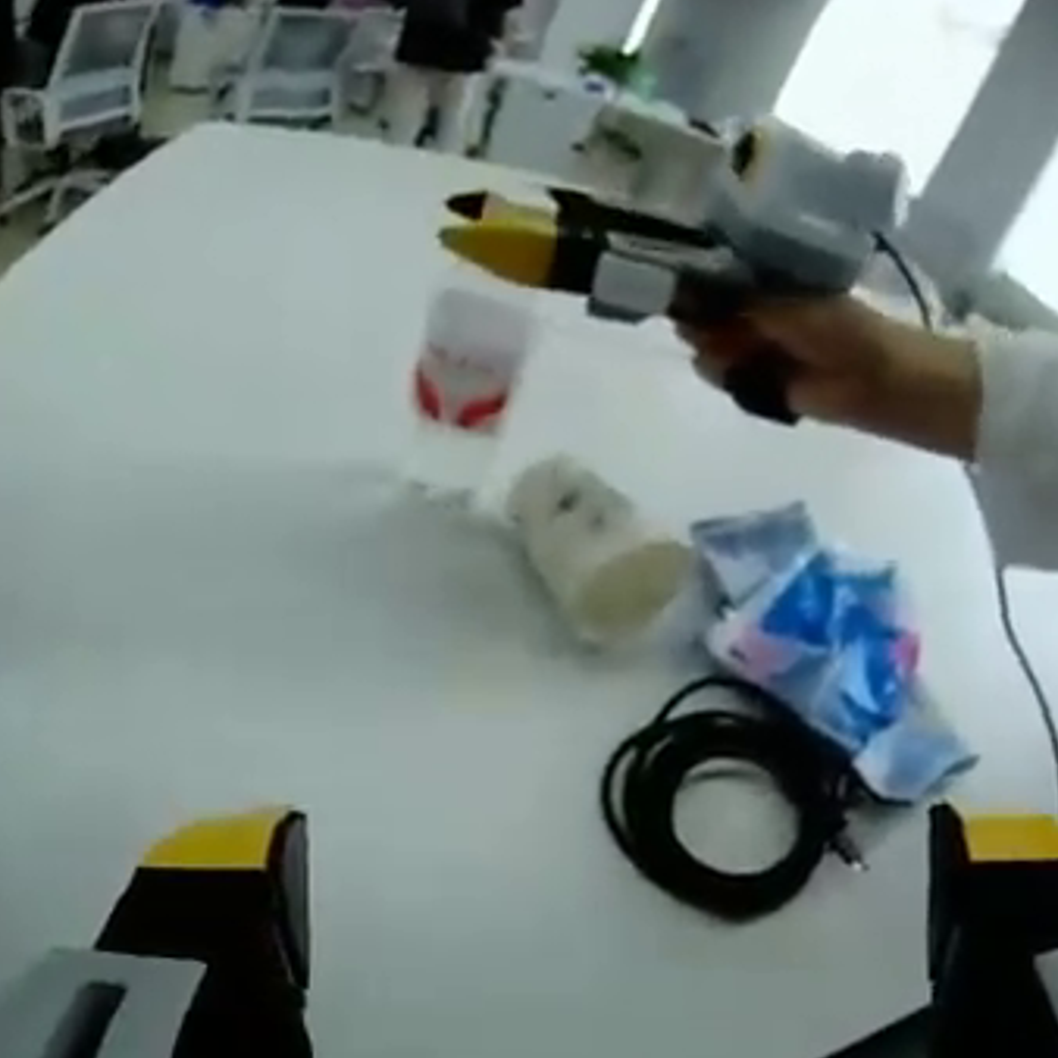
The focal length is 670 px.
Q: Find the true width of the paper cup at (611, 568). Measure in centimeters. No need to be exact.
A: 6 cm
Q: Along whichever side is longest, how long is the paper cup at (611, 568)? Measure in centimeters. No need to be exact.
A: 10 cm
